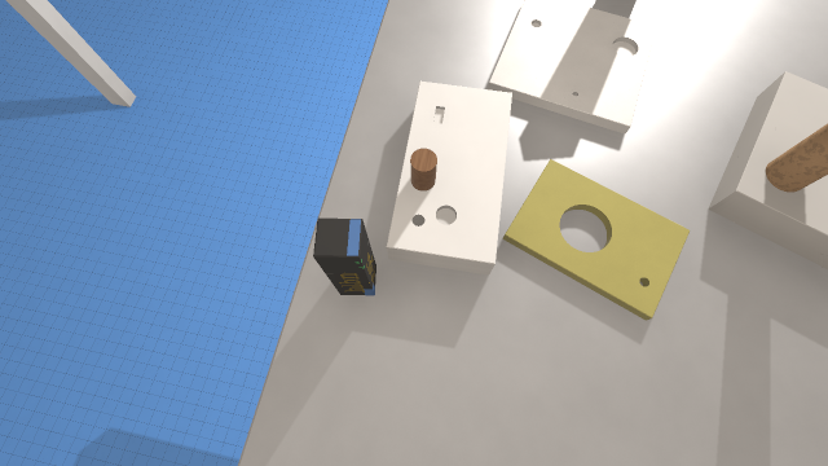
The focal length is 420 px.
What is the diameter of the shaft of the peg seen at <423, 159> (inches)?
0.7
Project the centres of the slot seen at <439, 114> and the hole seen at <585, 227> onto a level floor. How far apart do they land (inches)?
5.7
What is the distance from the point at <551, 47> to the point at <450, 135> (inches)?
5.8
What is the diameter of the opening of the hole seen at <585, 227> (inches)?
1.6
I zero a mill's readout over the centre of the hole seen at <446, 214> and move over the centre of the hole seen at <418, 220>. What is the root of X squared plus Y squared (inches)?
0.8
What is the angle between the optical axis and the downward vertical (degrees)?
22
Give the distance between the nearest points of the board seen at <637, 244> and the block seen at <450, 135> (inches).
0.3
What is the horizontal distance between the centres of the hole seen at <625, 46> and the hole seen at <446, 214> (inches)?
9.8
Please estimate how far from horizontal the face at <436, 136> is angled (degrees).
0
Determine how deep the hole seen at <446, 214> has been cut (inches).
0.2
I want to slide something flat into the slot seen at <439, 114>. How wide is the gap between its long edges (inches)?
0.3
